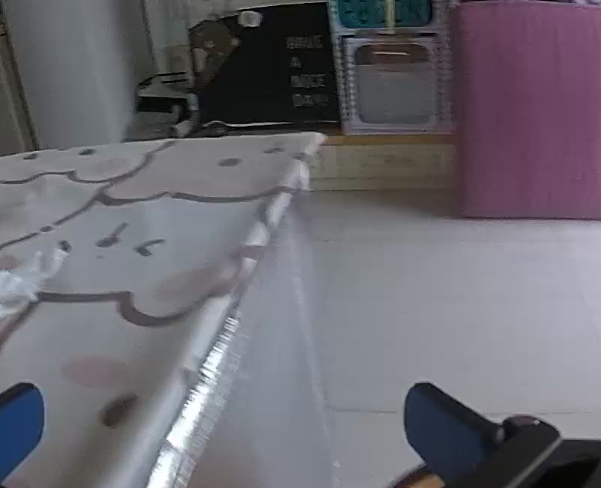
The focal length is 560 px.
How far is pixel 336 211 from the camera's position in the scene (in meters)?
2.131

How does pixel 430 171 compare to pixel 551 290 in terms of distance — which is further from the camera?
pixel 430 171

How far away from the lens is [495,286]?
5.364 feet

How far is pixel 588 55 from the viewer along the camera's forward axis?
1623mm

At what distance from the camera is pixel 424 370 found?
4.461ft

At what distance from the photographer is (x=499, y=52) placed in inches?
66.18

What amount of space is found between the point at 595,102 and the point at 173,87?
5.972 ft

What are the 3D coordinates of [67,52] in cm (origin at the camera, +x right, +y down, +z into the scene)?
(-99.0, -83.9, 217.4)

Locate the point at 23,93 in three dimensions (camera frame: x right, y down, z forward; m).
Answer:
(-1.269, -0.714, 2.311)

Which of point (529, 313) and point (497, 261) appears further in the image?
point (497, 261)

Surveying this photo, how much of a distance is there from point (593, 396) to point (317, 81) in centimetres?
149.7

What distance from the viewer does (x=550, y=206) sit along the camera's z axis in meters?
1.878

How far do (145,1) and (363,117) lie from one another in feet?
3.921

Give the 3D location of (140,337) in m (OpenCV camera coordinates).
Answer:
(-0.104, 0.062, 0.355)

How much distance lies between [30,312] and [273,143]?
1.191ft

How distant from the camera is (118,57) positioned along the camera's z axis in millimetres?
2351

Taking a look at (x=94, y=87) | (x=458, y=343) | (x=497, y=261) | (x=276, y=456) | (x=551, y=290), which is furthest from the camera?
(x=94, y=87)

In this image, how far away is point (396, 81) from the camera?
6.585 ft

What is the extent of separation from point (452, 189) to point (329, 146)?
51.6cm

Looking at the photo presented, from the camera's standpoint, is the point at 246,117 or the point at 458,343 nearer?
the point at 458,343

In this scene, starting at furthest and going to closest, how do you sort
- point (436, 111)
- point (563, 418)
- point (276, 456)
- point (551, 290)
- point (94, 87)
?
point (94, 87), point (436, 111), point (551, 290), point (563, 418), point (276, 456)

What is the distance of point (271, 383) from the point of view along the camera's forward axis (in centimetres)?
46.2

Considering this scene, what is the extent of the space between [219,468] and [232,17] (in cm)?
205.0
